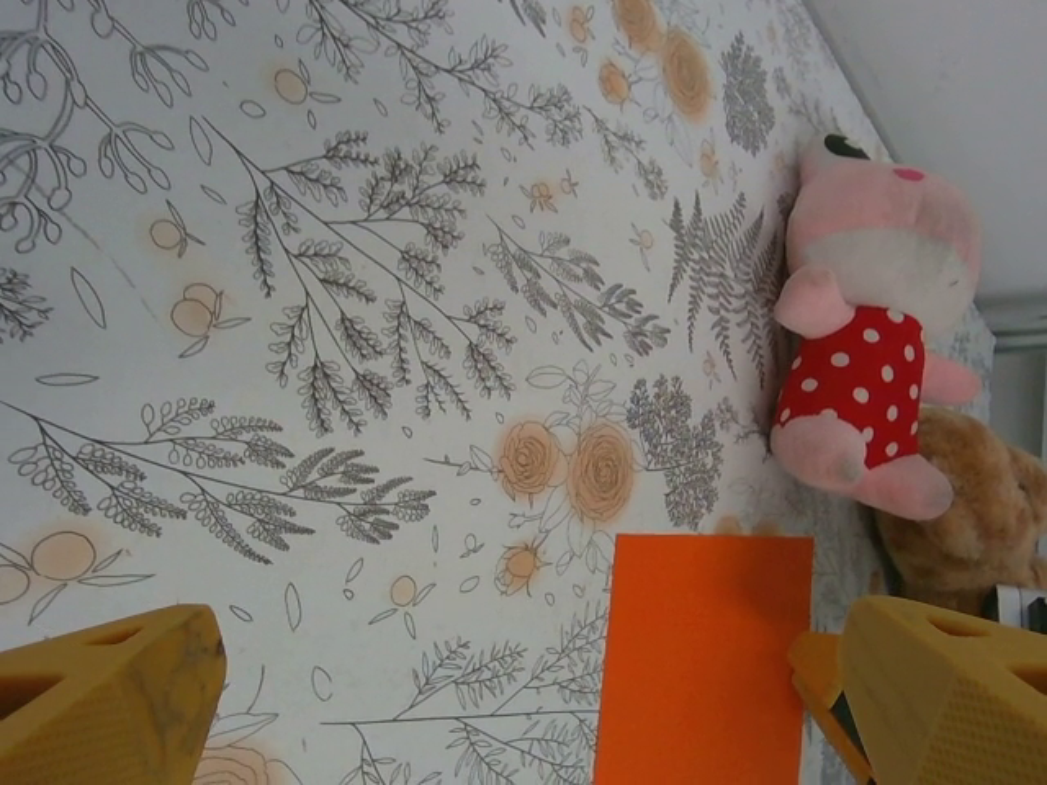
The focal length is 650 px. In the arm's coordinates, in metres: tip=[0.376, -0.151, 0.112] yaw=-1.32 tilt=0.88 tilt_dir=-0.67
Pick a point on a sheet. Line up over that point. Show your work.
Sheet: pixel (386, 290)
Spot straight below the gripper: (260, 542)
Error right in the image ~ 0.038 m
Error up in the image ~ 0.071 m
Image right, in the arm's axes = (cos(yaw), sin(yaw)) = (cos(-1.32), sin(-1.32)) = (0.248, -0.969)
Image up, in the arm's axes = (-sin(yaw), cos(yaw)) = (0.969, 0.248)
Move = error right * image right + error up * image up = 0.038 * (0.248, -0.969) + 0.071 * (0.969, 0.248) = (0.078, -0.019) m
Target = tip + move = (0.376, -0.151) + (0.078, -0.019) = (0.454, -0.170) m
Distance to move = sqrt(0.078**2 + (-0.019)**2) = 0.080 m
Already lined up (within 0.02 m)? 0.080 >= 0.02, so no
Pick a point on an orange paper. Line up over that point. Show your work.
Orange paper: pixel (699, 710)
Spot straight below the gripper: (260, 542)
Error right in the image ~ 0.212 m
Error up in the image ~ -0.112 m
Image right, in the arm's axes = (cos(yaw), sin(yaw)) = (cos(-1.32), sin(-1.32)) = (0.248, -0.969)
Image up, in the arm's axes = (-sin(yaw), cos(yaw)) = (0.969, 0.248)
Move = error right * image right + error up * image up = 0.212 * (0.248, -0.969) + (-0.112) * (0.969, 0.248) = (-0.056, -0.233) m
Target = tip + move = (0.376, -0.151) + (-0.056, -0.233) = (0.320, -0.384) m
Distance to move = sqrt((-0.056)**2 + (-0.233)**2) = 0.240 m
Already lined up (within 0.02 m)? 0.240 >= 0.02, so no
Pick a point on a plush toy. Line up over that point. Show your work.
Plush toy: pixel (885, 236)
Spot straight below the gripper: (260, 542)
Error right in the image ~ 0.286 m
Error up in the image ~ 0.118 m
Image right, in the arm's axes = (cos(yaw), sin(yaw)) = (cos(-1.32), sin(-1.32)) = (0.248, -0.969)
Image up, in the arm's axes = (-sin(yaw), cos(yaw)) = (0.969, 0.248)
Move = error right * image right + error up * image up = 0.286 * (0.248, -0.969) + 0.118 * (0.969, 0.248) = (0.185, -0.248) m
Target = tip + move = (0.376, -0.151) + (0.185, -0.248) = (0.561, -0.399) m
Distance to move = sqrt(0.185**2 + (-0.248)**2) = 0.309 m
Already lined up (within 0.02 m)? 0.309 >= 0.02, so no
